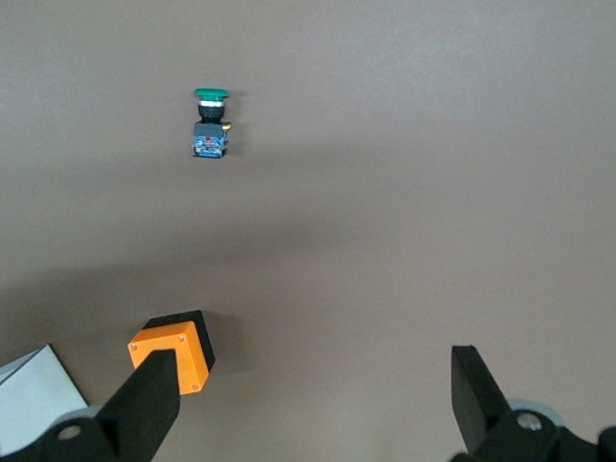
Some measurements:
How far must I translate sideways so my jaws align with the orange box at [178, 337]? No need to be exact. Should be 18 cm to the left.
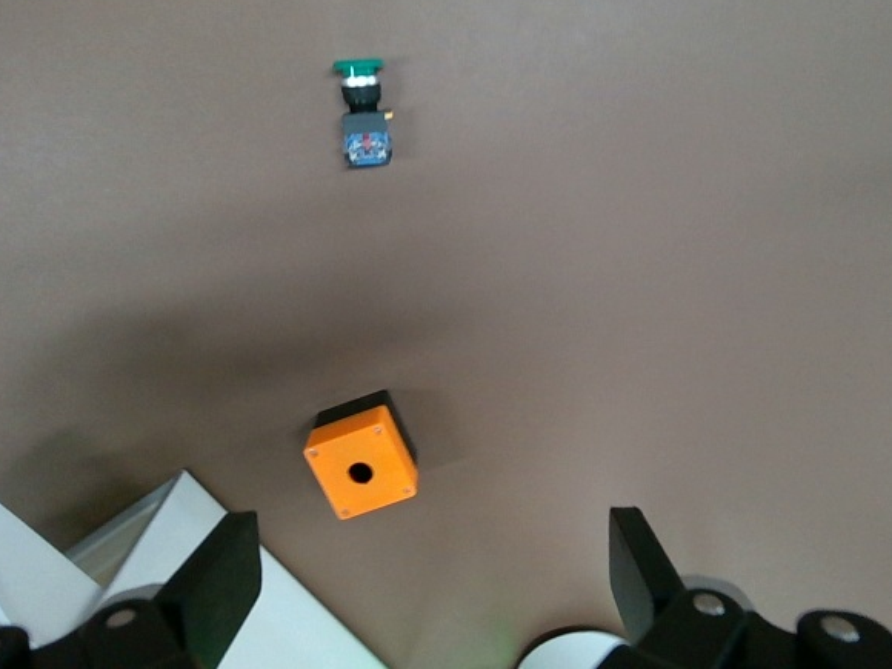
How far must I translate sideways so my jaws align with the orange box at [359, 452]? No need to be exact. Should be 8 cm to the left.
